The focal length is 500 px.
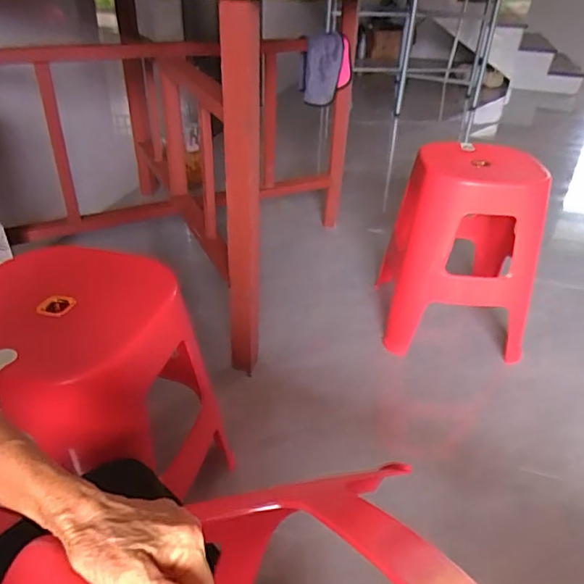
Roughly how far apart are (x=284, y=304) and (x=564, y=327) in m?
0.80

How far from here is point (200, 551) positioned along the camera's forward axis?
1.042 ft

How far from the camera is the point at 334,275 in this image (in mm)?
1652

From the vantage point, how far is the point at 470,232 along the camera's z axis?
4.960 feet

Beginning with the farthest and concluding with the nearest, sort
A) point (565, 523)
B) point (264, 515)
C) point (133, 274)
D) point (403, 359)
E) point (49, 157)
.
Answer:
1. point (49, 157)
2. point (403, 359)
3. point (565, 523)
4. point (133, 274)
5. point (264, 515)

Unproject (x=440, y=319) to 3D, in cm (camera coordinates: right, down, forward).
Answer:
(41.9, 7.7, 142.3)

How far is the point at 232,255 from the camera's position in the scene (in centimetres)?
113.3

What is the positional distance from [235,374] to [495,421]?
1.999 feet

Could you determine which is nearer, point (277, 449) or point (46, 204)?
point (277, 449)

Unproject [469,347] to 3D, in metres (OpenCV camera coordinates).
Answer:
(0.471, 0.147, 1.338)

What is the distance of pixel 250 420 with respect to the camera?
109.0 cm

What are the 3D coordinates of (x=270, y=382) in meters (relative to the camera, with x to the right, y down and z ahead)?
(-0.052, 0.222, 1.227)

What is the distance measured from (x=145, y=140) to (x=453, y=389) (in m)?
1.67

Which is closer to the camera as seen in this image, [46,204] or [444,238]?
[444,238]

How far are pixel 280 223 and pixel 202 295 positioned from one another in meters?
0.44

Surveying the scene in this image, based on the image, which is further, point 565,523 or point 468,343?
point 468,343

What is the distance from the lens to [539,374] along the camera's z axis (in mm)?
1258

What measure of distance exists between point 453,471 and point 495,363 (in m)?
0.39

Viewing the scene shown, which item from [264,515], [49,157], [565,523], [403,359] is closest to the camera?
[264,515]

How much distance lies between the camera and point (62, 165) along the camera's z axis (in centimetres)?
146.0

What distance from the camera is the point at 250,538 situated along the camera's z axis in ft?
1.91

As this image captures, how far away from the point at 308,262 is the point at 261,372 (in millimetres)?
581

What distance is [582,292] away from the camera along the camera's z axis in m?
1.61
